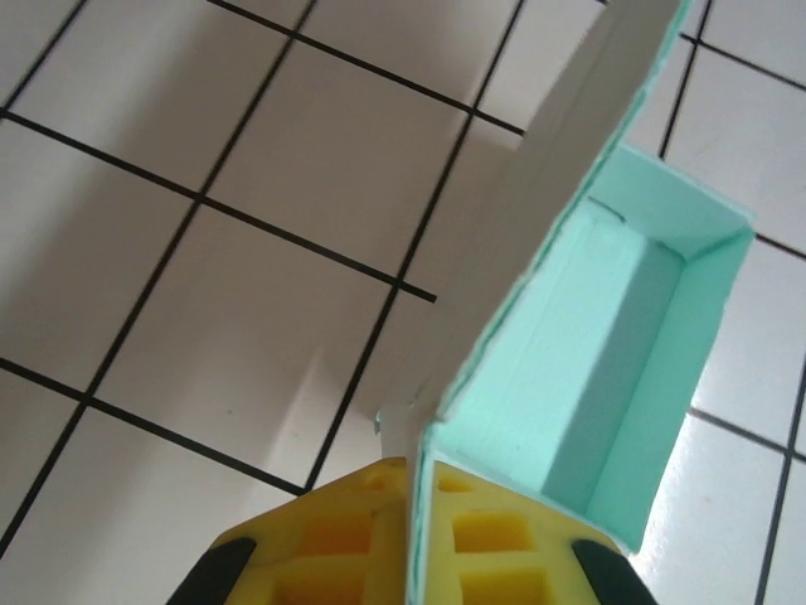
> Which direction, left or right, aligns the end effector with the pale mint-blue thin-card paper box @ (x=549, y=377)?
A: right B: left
A: right
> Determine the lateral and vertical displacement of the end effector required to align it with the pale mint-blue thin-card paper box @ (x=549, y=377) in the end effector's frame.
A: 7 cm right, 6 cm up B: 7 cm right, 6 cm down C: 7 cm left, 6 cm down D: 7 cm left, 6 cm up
B: 7 cm right, 6 cm down
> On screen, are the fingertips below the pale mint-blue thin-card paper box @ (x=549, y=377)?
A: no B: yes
B: yes
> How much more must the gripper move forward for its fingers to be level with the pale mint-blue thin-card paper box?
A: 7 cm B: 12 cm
B: 12 cm
